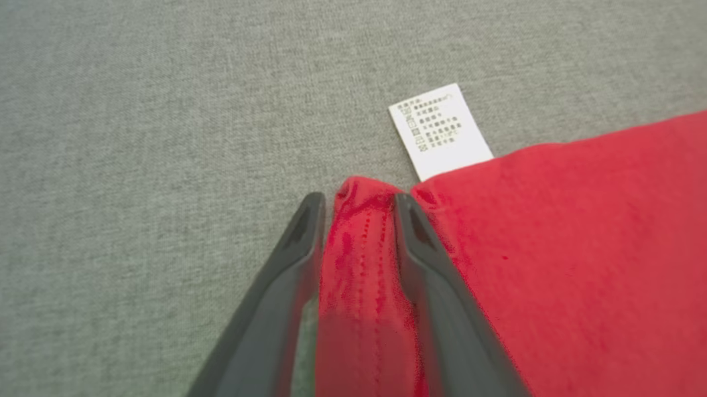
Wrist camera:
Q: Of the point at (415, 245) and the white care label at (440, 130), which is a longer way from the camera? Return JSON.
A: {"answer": "white care label at (440, 130)"}
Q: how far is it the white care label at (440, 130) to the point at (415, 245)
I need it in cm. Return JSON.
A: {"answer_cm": 4.9}
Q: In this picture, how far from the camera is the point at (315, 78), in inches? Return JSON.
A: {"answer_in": 4.8}
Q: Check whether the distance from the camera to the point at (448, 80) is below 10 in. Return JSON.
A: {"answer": true}
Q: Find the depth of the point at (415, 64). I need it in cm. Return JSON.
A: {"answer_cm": 12.6}
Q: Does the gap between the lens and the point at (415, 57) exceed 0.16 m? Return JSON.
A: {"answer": false}
